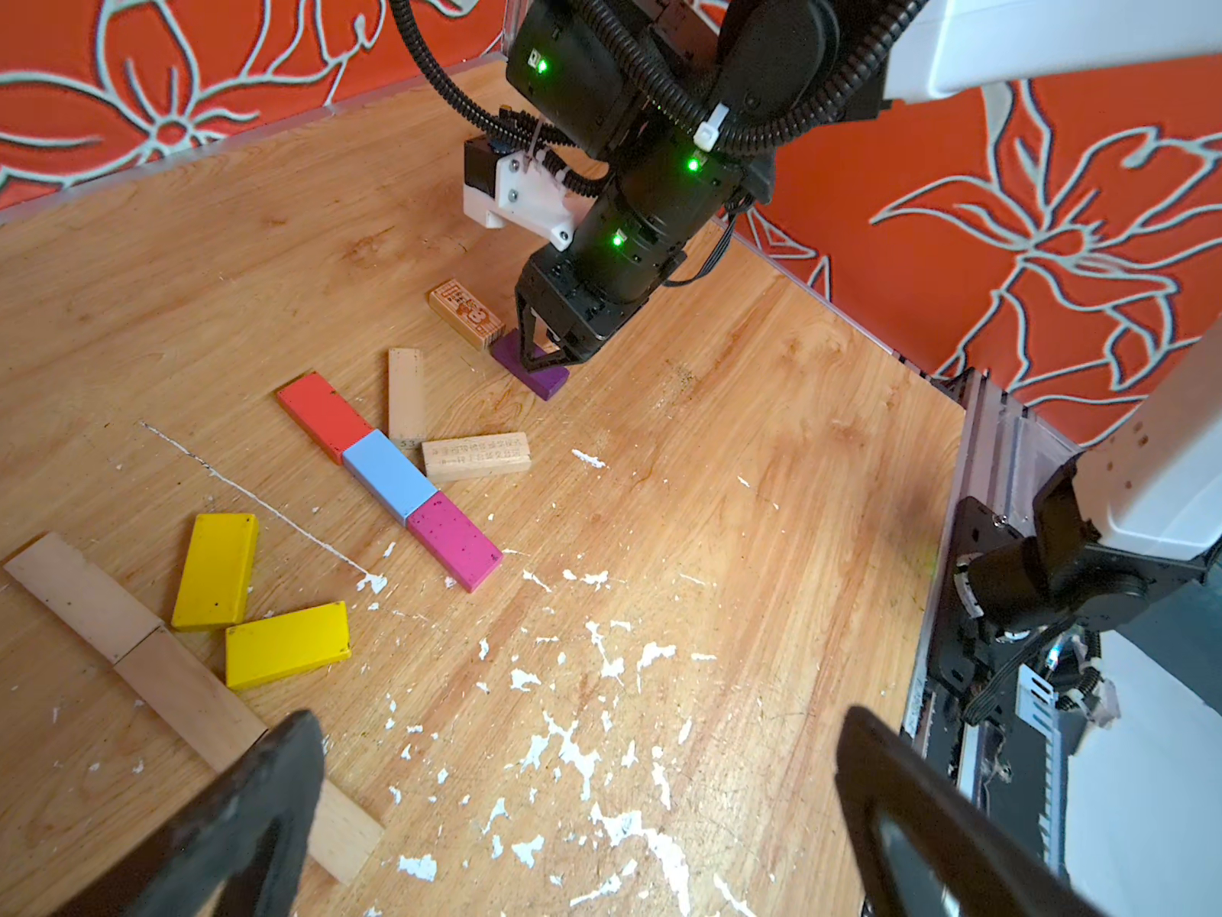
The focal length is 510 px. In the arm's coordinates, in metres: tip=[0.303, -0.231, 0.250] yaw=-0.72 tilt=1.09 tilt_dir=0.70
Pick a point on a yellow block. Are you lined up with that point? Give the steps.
Yellow block: at (222, 542)
Going straight down, the gripper lands at: (464, 788)
Error right in the picture ≈ -0.151 m
Error up in the picture ≈ 0.108 m
Picture right, in the arm's axes = (cos(yaw), sin(yaw)) = (cos(-0.72), sin(-0.72)) = (0.752, -0.659)
Picture up, in the arm's axes = (-sin(yaw), cos(yaw)) = (0.659, 0.752)
Move = error right × picture right + error up × picture up = -0.151 × (0.752, -0.659) + 0.108 × (0.659, 0.752) = (-0.042, 0.181) m
New position = tip + move = (0.303, -0.231) + (-0.042, 0.181) = (0.261, -0.050) m
Distance to move = √((-0.042)² + 0.181²) = 0.186 m
Lined up (within 0.02 m)? 0.186 ≥ 0.02, so no
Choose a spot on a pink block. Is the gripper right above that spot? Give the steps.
Pink block: at (441, 526)
Going straight down, the gripper lands at: (464, 788)
Error right in the picture ≈ -0.033 m
Error up in the picture ≈ 0.133 m
Picture right, in the arm's axes = (cos(yaw), sin(yaw)) = (cos(-0.72), sin(-0.72)) = (0.752, -0.659)
Picture up, in the arm's axes = (-sin(yaw), cos(yaw)) = (0.659, 0.752)
Move = error right × picture right + error up × picture up = -0.033 × (0.752, -0.659) + 0.133 × (0.659, 0.752) = (0.063, 0.122) m
New position = tip + move = (0.303, -0.231) + (0.063, 0.122) = (0.366, -0.109) m
Distance to move = √(0.063² + 0.122²) = 0.137 m
Lined up (within 0.02 m)? 0.137 ≥ 0.02, so no
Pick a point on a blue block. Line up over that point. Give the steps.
Blue block: at (375, 460)
Going straight down, the gripper lands at: (464, 788)
Error right in the picture ≈ -0.082 m
Error up in the picture ≈ 0.170 m
Picture right, in the arm's axes = (cos(yaw), sin(yaw)) = (cos(-0.72), sin(-0.72)) = (0.752, -0.659)
Picture up, in the arm's axes = (-sin(yaw), cos(yaw)) = (0.659, 0.752)
Move = error right × picture right + error up × picture up = -0.082 × (0.752, -0.659) + 0.170 × (0.659, 0.752) = (0.050, 0.182) m
New position = tip + move = (0.303, -0.231) + (0.050, 0.182) = (0.353, -0.049) m
Distance to move = √(0.050² + 0.182²) = 0.189 m
Lined up before moving (within 0.02 m)? 0.189 ≥ 0.02, so no
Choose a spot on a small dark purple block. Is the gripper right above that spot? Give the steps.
Small dark purple block: at (538, 383)
Going straight down, the gripper lands at: (464, 788)
Error right in the picture ≈ 0.026 m
Error up in the picture ≈ 0.261 m
Picture right, in the arm's axes = (cos(yaw), sin(yaw)) = (cos(-0.72), sin(-0.72)) = (0.752, -0.659)
Picture up, in the arm's axes = (-sin(yaw), cos(yaw)) = (0.659, 0.752)
Move = error right × picture right + error up × picture up = 0.026 × (0.752, -0.659) + 0.261 × (0.659, 0.752) = (0.192, 0.179) m
New position = tip + move = (0.303, -0.231) + (0.192, 0.179) = (0.495, -0.052) m
Distance to move = √(0.192² + 0.179²) = 0.262 m
Lined up (within 0.02 m)? 0.262 ≥ 0.02, so no
